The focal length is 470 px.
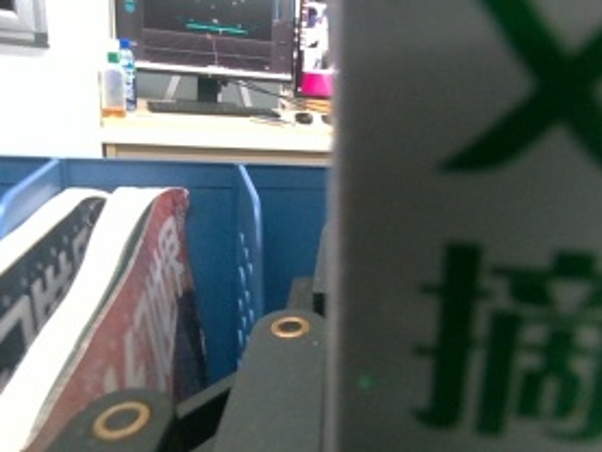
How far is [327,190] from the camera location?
264mm

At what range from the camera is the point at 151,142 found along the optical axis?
135.6 centimetres

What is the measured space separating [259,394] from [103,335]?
0.189 ft

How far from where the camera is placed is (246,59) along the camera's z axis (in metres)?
1.755

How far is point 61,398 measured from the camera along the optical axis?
8.2cm

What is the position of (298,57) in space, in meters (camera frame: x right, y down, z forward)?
(-0.003, -0.633, 1.783)

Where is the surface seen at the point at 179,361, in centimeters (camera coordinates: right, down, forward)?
(-5.3, 6.0, 21.5)

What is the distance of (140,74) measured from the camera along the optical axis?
1.851 meters

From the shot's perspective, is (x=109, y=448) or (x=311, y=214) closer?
(x=109, y=448)

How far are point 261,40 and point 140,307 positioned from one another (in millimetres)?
1747

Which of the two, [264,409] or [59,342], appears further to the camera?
[59,342]

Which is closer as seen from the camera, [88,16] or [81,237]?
[81,237]

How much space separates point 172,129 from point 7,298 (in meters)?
1.309

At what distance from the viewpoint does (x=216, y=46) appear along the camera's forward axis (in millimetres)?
1726

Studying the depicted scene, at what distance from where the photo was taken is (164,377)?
17.1 cm

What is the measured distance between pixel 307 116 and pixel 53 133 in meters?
0.765

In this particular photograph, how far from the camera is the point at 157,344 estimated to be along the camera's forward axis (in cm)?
16.7

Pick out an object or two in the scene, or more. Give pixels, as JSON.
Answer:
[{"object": "magazine", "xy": [568, 216]}]
